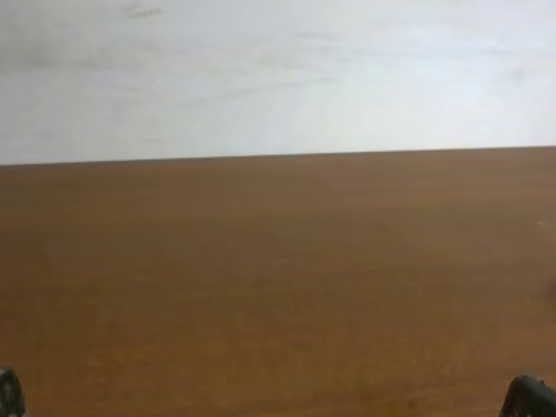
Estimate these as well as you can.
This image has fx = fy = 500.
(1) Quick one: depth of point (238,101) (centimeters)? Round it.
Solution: 60 centimeters
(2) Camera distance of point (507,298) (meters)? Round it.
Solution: 0.39 meters
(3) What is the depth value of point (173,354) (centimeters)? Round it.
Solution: 33 centimeters
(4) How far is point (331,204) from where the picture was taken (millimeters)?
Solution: 523 millimeters
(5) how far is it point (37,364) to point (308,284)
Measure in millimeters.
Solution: 205 millimeters
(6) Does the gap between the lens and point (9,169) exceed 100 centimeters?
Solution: no
